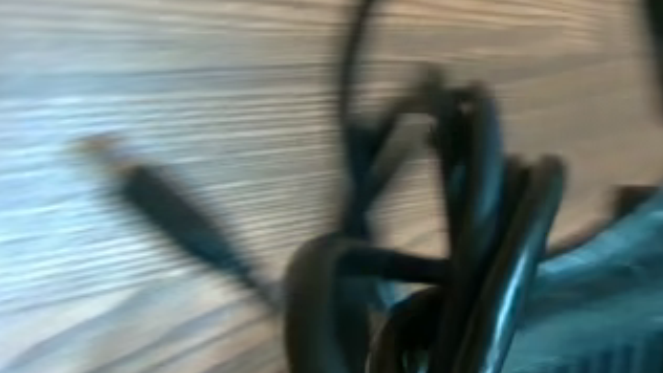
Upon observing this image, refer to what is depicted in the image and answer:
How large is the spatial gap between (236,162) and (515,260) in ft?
0.79

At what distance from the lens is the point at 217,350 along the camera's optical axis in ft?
0.95

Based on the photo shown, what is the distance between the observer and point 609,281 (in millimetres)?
129

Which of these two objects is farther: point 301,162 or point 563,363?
point 301,162

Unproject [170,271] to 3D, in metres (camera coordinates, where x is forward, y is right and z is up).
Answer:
(0.289, -0.064, -0.035)

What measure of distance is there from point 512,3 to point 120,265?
0.989 ft

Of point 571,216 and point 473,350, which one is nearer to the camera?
point 473,350

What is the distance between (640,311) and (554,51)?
36.2cm

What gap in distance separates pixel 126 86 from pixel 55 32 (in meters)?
0.03

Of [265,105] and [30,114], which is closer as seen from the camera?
[30,114]

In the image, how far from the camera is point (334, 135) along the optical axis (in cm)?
34.6

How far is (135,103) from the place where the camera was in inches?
11.88

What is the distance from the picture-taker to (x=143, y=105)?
303mm

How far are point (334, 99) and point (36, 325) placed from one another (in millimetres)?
170

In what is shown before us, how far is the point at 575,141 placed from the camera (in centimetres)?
43.8

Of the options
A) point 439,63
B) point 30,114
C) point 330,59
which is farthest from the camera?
point 439,63

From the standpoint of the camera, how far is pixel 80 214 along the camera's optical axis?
0.28 metres

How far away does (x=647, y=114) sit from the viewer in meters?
0.49

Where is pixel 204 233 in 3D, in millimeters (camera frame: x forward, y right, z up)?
(300, -53, -20)

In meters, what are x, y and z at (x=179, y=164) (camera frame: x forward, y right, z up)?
(0.303, -0.063, 0.009)

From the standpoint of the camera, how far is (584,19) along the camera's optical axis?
47.9cm

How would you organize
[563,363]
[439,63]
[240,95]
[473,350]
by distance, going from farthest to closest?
[439,63] > [240,95] > [563,363] > [473,350]

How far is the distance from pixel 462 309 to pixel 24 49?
252 mm
